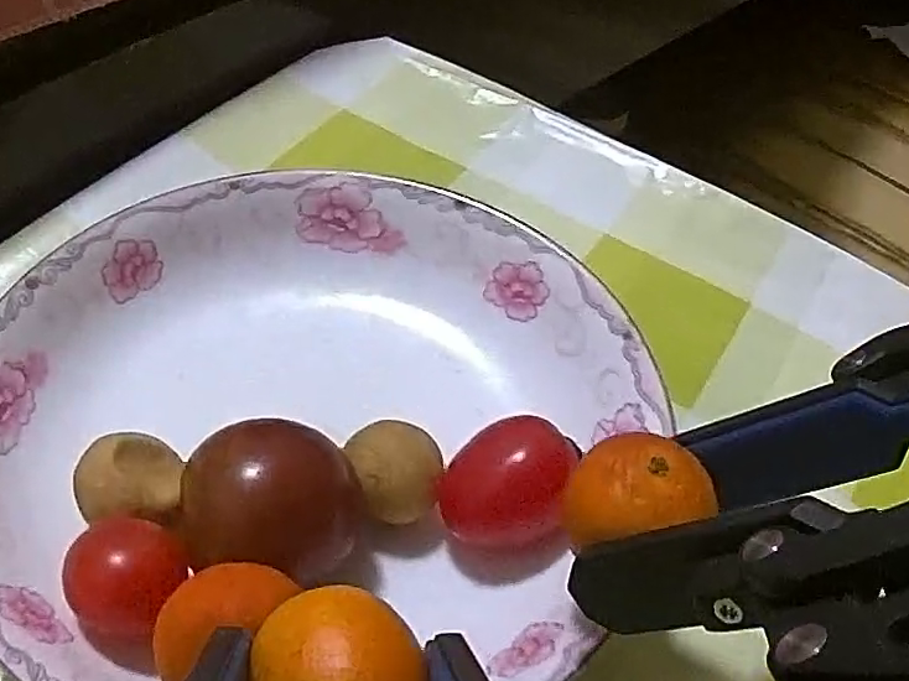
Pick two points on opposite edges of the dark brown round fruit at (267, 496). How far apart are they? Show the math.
True size ≈ 4.0 cm
Edge pixels: (183, 484), (363, 511)
Size in pixels = √((363 - 183)² + (511 - 484)²) = 182 px
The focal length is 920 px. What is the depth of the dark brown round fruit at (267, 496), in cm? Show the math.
Depth = focal length × true size / size in pixels = 920 × 4.0 / 182 = 20.2 cm
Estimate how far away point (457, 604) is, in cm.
21.6
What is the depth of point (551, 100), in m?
0.529
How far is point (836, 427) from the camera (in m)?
0.145
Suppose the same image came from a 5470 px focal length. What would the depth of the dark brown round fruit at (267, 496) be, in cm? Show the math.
Depth = focal length × true size / size in pixels = 5470 × 4.0 / 182 = 120.2 cm
